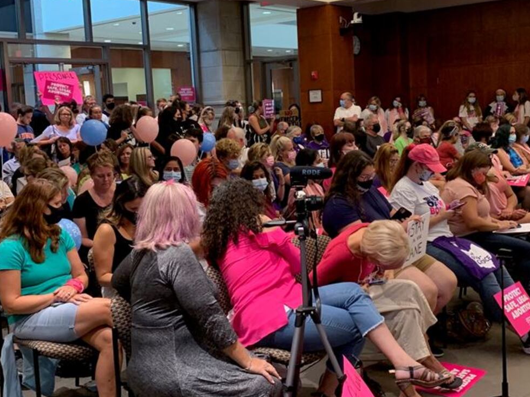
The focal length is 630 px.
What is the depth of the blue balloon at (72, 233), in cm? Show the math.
Edges: (60, 219), (80, 246)
Real size ≈ 19.5 cm
Apparent size = √((80 - 60)² + (246 - 219)²) = 34 px
Depth = focal length · real size / apparent size = 630 · 19.5 / 34 = 361.3 cm
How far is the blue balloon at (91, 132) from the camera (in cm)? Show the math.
Edges: (79, 132), (107, 132)
Real size ≈ 26.2 cm
Apparent size = 107 - 79 = 28 px
Depth = focal length · real size / apparent size = 630 · 26.2 / 28 = 589.5 cm
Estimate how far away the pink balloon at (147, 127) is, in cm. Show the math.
Edges: (146, 115), (146, 143)
Real size ≈ 28.1 cm
Apparent size = 143 - 115 = 28 px
Depth = focal length · real size / apparent size = 630 · 28.1 / 28 = 632.2 cm
